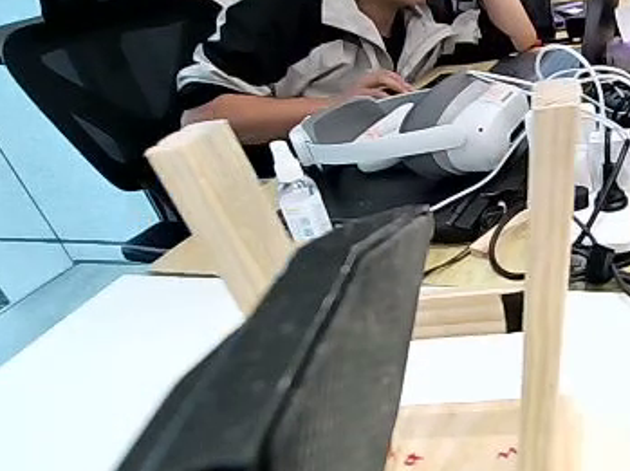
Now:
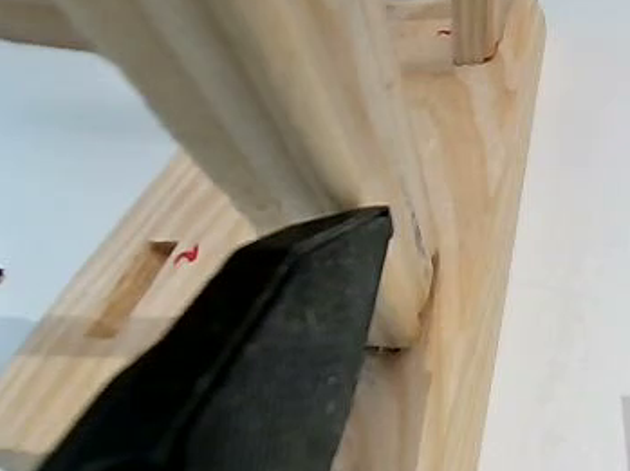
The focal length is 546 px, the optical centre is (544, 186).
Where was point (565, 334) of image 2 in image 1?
out of view
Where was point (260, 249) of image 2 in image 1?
on the gripper
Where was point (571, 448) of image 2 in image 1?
out of view
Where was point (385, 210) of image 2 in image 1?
out of view
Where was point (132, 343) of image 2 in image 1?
out of view
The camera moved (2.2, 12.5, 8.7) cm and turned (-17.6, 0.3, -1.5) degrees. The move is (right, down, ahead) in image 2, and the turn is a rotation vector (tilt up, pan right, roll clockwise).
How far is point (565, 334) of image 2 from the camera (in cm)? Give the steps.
Same point in image 1: out of view, so can't triangulate
Depth by eye ≈ 17.4 cm
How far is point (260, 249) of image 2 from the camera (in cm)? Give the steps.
Same point in image 1: it moves with the camera, so can't triangulate
Depth by eye ≈ 7.2 cm
